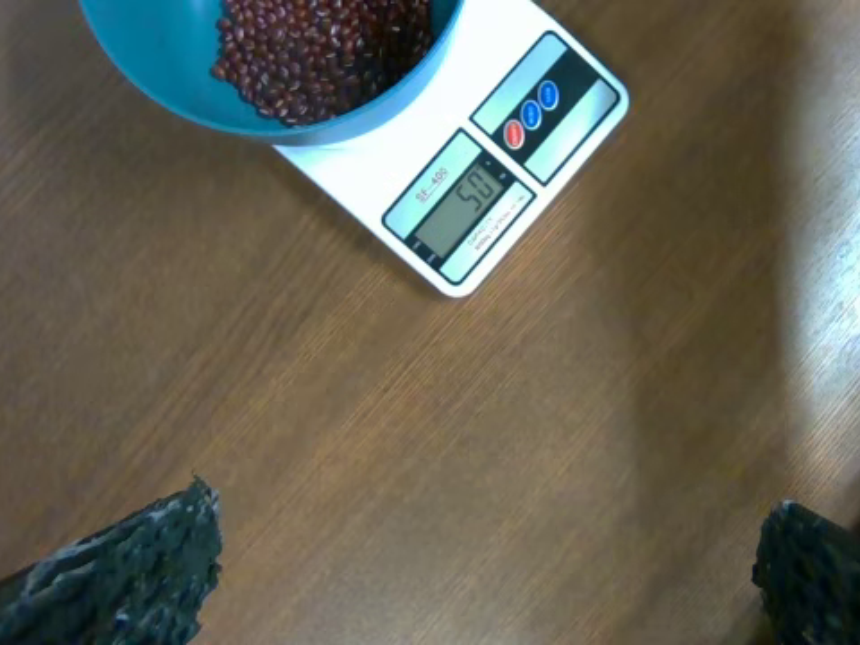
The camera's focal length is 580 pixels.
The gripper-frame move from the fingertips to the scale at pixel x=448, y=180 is 3 cm left, 0 cm up and 25 cm forward.
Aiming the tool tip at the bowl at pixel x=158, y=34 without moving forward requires 16 cm left and 7 cm up.
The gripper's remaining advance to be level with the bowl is 23 cm.
